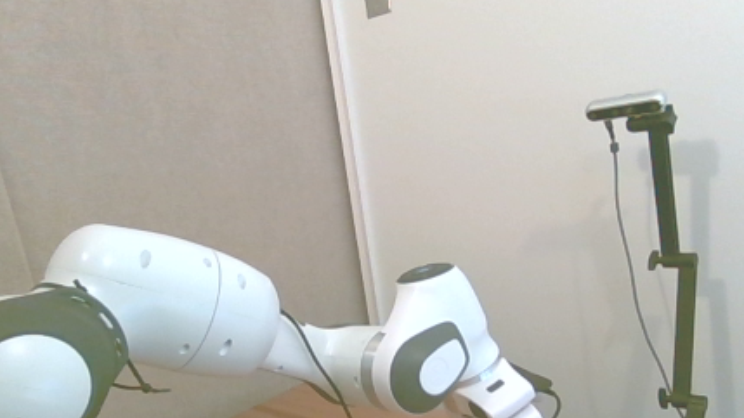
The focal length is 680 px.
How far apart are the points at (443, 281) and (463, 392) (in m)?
0.134
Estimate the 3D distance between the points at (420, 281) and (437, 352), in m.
0.084
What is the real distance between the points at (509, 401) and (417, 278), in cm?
17.0
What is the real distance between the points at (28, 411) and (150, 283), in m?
0.135
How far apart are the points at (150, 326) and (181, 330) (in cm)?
2.3
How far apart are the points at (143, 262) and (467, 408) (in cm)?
41.5
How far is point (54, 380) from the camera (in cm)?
41.2
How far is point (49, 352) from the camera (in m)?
0.414
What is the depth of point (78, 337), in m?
0.433
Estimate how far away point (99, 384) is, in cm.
44.2
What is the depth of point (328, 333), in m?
0.779
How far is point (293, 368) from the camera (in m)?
0.736
